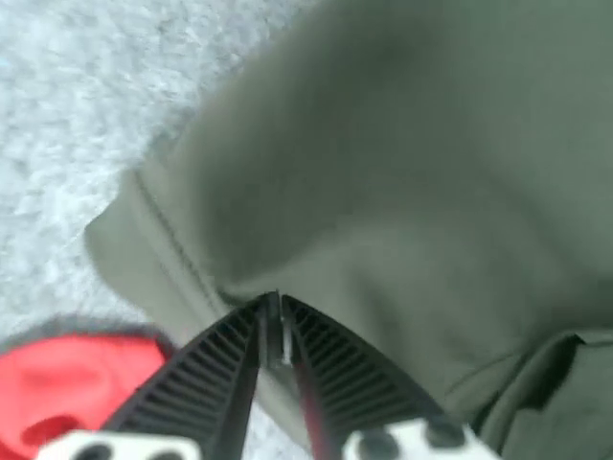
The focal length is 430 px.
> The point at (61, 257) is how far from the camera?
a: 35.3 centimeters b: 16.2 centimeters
b
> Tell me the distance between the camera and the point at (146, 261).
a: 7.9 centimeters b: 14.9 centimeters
b
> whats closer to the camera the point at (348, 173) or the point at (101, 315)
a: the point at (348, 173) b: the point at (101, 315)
a
